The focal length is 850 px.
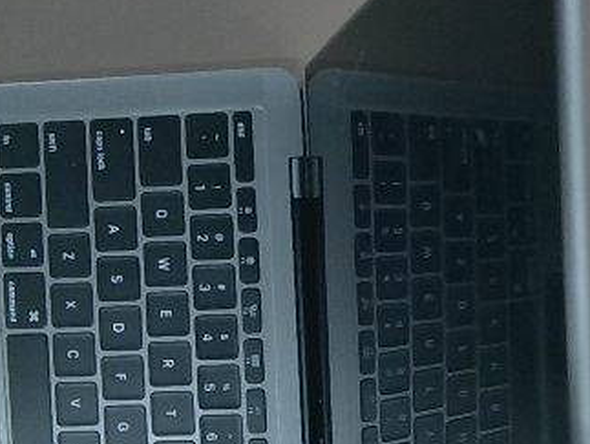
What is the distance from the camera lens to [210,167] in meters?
0.326

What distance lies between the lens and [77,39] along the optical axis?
346 mm

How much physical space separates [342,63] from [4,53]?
13.7 centimetres

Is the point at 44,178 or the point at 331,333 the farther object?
the point at 44,178

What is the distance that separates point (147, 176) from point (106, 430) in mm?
99

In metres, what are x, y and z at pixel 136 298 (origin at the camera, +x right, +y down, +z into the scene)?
(-0.060, 0.029, 0.332)

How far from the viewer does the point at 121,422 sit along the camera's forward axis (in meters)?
0.334

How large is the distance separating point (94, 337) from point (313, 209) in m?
0.098

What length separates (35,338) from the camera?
33.9cm

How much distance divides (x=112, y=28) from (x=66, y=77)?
0.027m

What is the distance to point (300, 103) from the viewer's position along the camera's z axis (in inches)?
12.79

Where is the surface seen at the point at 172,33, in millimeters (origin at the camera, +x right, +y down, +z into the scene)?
(-47, -73, 338)

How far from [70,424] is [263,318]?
87mm

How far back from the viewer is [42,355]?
339 millimetres

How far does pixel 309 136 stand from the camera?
323 mm

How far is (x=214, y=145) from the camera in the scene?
326 mm

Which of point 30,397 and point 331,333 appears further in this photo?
point 30,397

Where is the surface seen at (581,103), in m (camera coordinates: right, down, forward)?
(0.106, -0.044, 0.307)

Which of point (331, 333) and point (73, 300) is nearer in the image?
point (331, 333)

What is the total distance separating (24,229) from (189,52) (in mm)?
93

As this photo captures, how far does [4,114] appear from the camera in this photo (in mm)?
339
